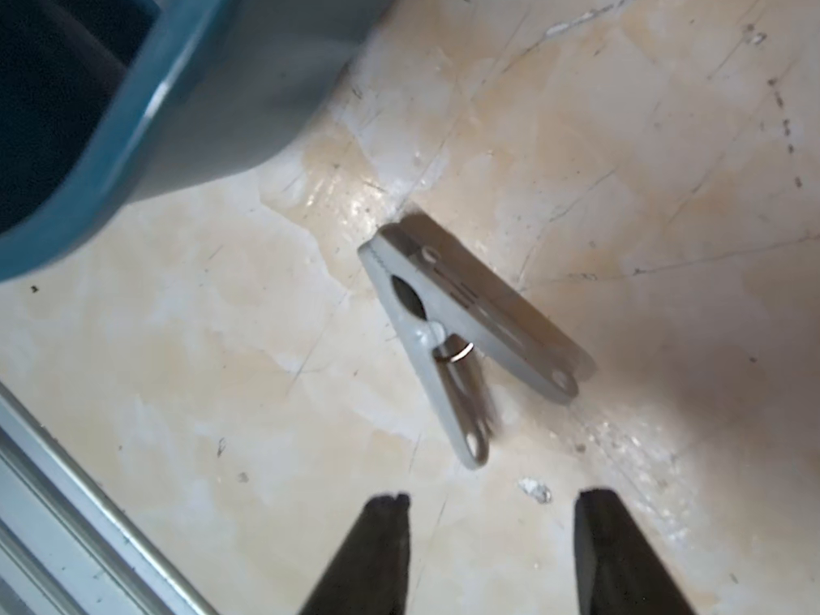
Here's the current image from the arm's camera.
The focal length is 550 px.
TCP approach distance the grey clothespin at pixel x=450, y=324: 3.6 cm.
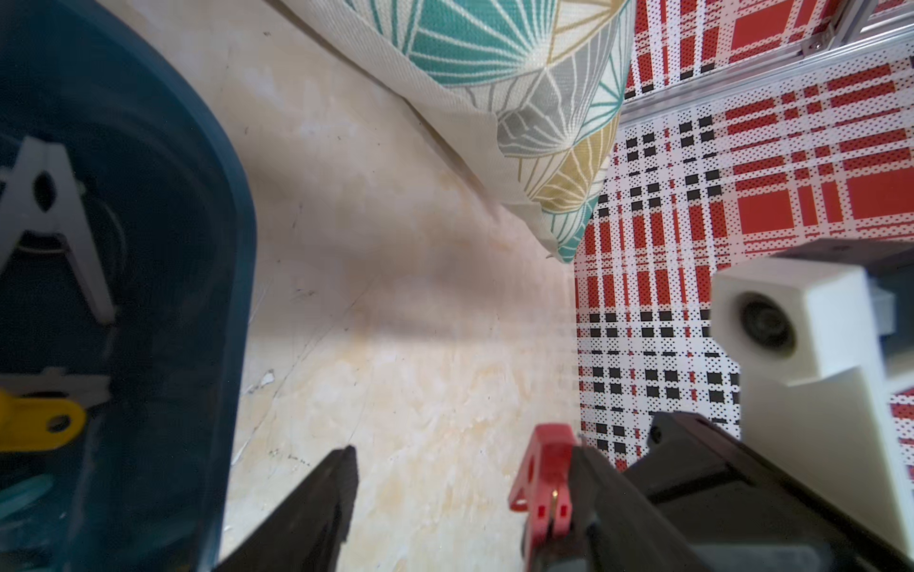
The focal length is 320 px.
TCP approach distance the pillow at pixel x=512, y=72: 13.0 cm.
